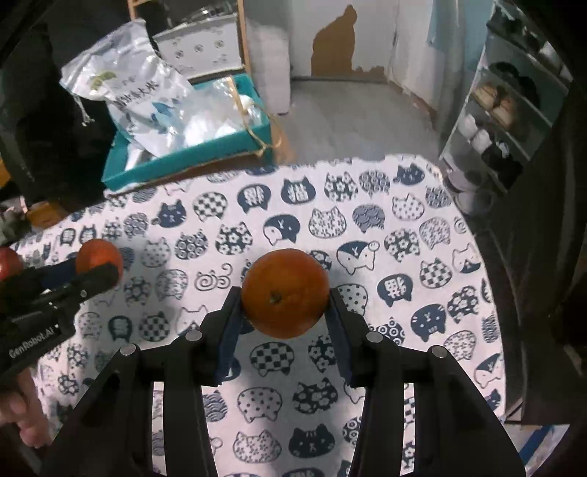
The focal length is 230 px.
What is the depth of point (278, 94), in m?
0.906
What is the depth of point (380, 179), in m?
0.261
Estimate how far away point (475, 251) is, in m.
0.196
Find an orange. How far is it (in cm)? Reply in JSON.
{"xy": [284, 295], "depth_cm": 10.0}
